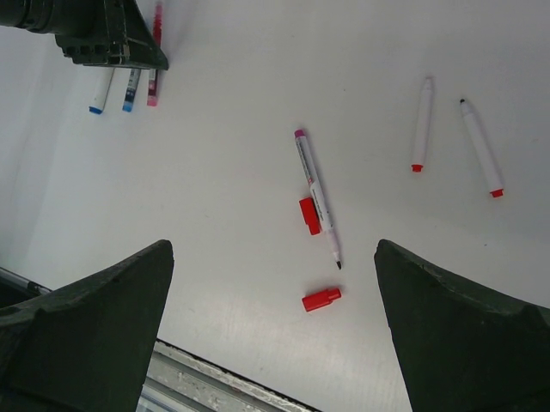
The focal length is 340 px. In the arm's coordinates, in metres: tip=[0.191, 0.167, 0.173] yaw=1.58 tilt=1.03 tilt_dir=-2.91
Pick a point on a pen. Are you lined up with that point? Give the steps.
Pen: pixel (327, 227)
Spot straight below the gripper: (337, 241)
Gap right in the image ≈ -0.008 m
Gap up in the image ≈ 0.013 m
Image right, in the arm's axes = (cos(yaw), sin(yaw)) = (cos(1.58), sin(1.58)) = (-0.009, 1.000)
Image up, in the arm's axes = (-sin(yaw), cos(yaw)) = (-1.000, -0.009)
Move = gap right × image right + gap up × image up = -0.008 × (-0.009, 1.000) + 0.013 × (-1.000, -0.009) = (-0.013, -0.008) m
Target = tip + move = (0.191, 0.167) + (-0.013, -0.008) = (0.178, 0.159) m
Distance to move = √((-0.013)² + (-0.008)²) = 0.015 m
Lined up (within 0.02 m)? 0.015 < 0.02, so yes
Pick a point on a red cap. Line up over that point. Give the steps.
Red cap: pixel (323, 298)
Spot straight below the gripper: (337, 241)
Gap right in the image ≈ -0.011 m
Gap up in the image ≈ -0.050 m
Image right, in the arm's axes = (cos(yaw), sin(yaw)) = (cos(1.58), sin(1.58)) = (-0.009, 1.000)
Image up, in the arm's axes = (-sin(yaw), cos(yaw)) = (-1.000, -0.009)
Move = gap right × image right + gap up × image up = -0.011 × (-0.009, 1.000) + (-0.050) × (-1.000, -0.009) = (0.050, -0.011) m
Target = tip + move = (0.191, 0.167) + (0.050, -0.011) = (0.241, 0.156) m
Distance to move = √(0.050² + (-0.011)²) = 0.051 m
Lined up to begin with (within 0.02 m)? 0.051 ≥ 0.02, so no
